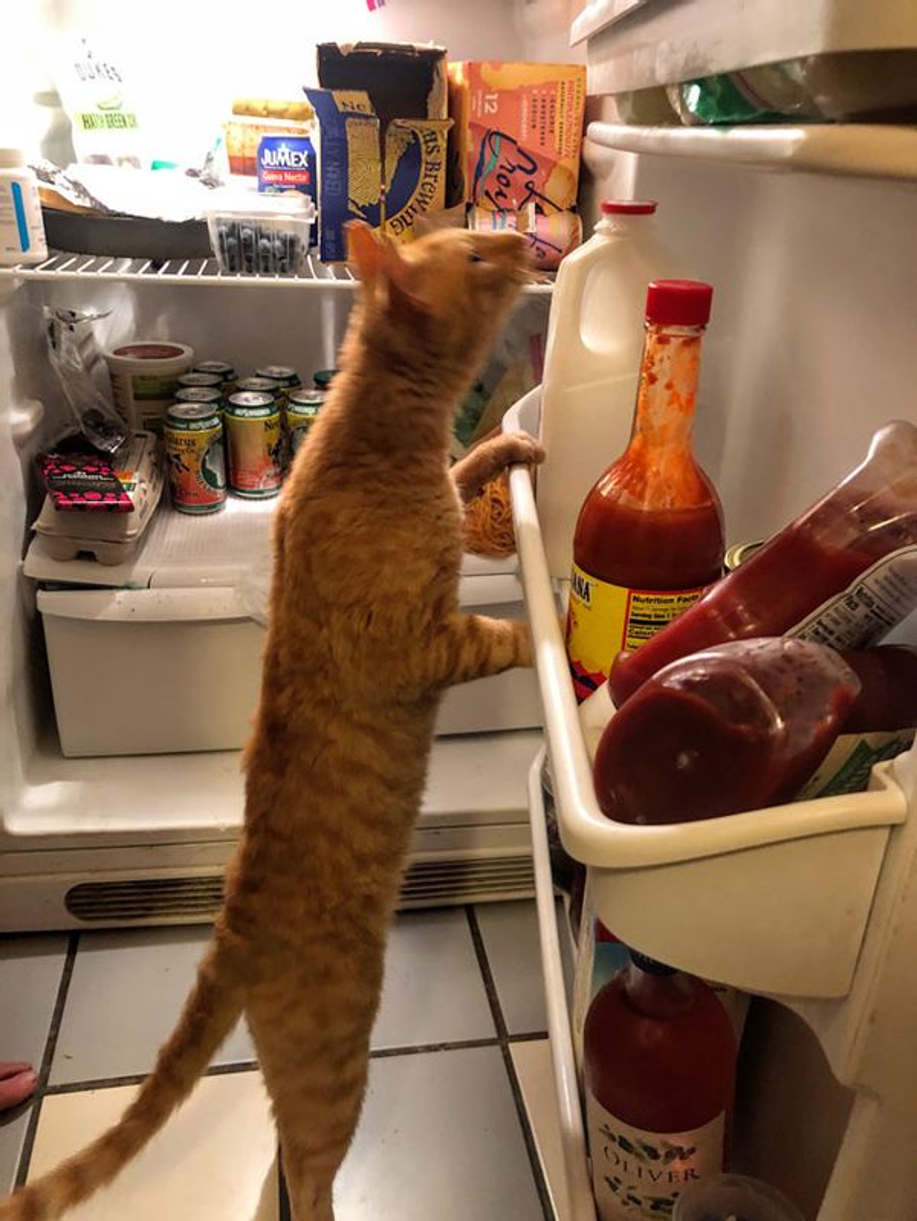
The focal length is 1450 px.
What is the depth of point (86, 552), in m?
1.43
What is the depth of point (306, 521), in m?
1.04
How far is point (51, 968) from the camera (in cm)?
141.1
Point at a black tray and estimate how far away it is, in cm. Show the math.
Location: (126, 236)
Opposite edges: (45, 228), (210, 245)
Size in pixels = √((210 − 45)² + (245 − 228)²) = 166 px
Physical size ≈ 16.3 cm
Distance = focal length × physical size ÷ size in pixels = 1450 × 16.3 ÷ 166 = 142.4 cm
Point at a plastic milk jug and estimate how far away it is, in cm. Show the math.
Location: (593, 362)
Opposite edges: (550, 573), (630, 200)
Size in pixels = √((630 − 550)² + (573 − 200)²) = 381 px
Physical size ≈ 25.9 cm
Distance = focal length × physical size ÷ size in pixels = 1450 × 25.9 ÷ 381 = 98.6 cm
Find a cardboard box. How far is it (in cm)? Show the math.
Location: (346, 167)
Opposite edges: (343, 260), (346, 92)
Size in pixels = √((346 − 343)² + (260 − 92)²) = 168 px
Physical size ≈ 16.1 cm
Distance = focal length × physical size ÷ size in pixels = 1450 × 16.1 ÷ 168 = 139.0 cm
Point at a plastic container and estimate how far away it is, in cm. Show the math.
Location: (719, 862)
Opposite edges: (503, 422), (842, 995)
Size in pixels = √((842 − 503)² + (995 − 422)²) = 666 px
Physical size ≈ 31.7 cm
Distance = focal length × physical size ÷ size in pixels = 1450 × 31.7 ÷ 666 = 69.0 cm
